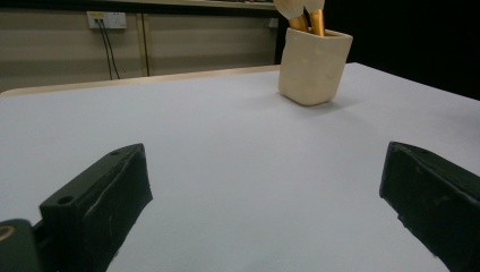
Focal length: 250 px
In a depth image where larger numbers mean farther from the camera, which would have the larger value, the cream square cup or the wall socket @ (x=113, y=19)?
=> the wall socket
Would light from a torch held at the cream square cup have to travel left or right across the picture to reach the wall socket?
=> left
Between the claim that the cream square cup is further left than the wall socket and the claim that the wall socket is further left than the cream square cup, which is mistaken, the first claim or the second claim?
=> the first claim
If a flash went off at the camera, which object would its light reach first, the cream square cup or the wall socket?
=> the cream square cup
